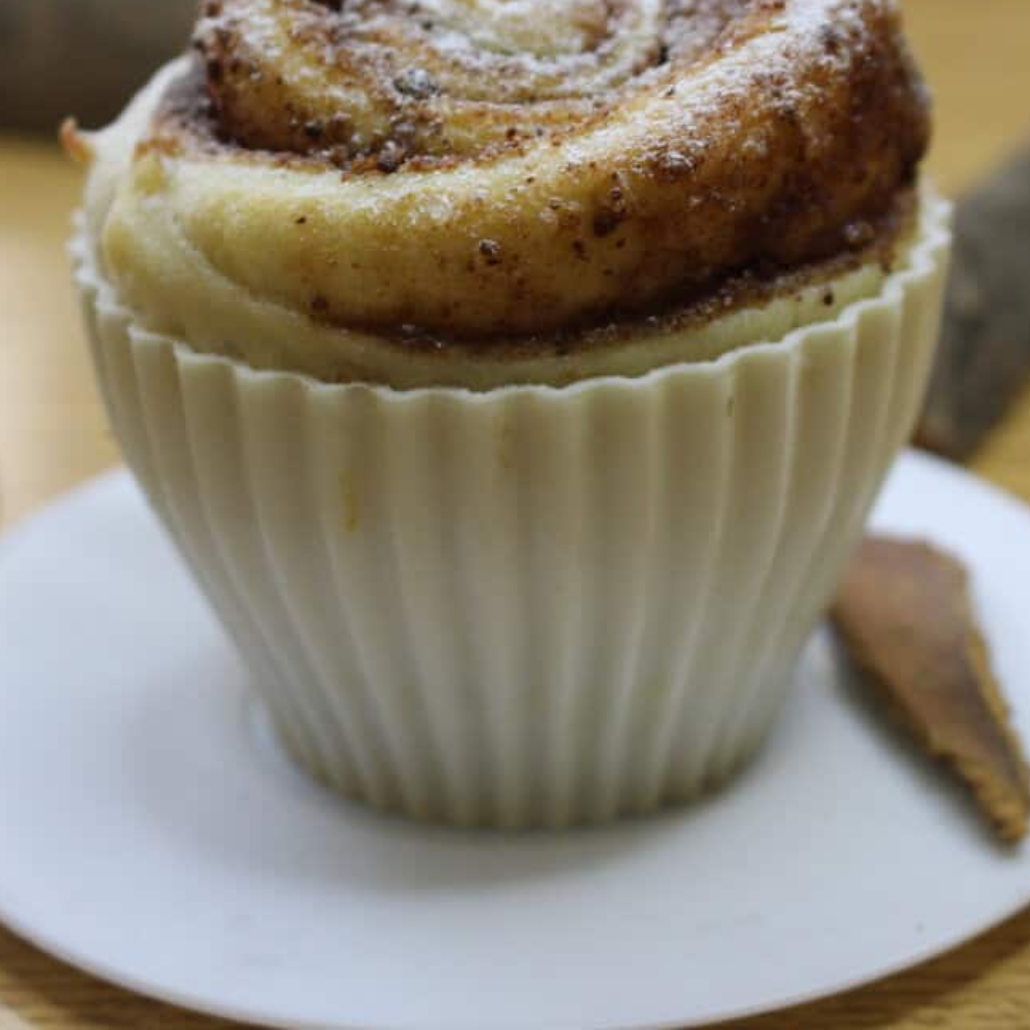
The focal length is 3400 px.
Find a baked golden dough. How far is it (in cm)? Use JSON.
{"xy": [521, 91], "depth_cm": 26.3}
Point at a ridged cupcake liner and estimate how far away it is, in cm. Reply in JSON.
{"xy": [526, 550], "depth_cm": 26.1}
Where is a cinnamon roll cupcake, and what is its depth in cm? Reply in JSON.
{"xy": [526, 296], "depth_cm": 25.1}
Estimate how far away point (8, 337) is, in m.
0.379
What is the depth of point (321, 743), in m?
0.281
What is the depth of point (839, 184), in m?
0.263
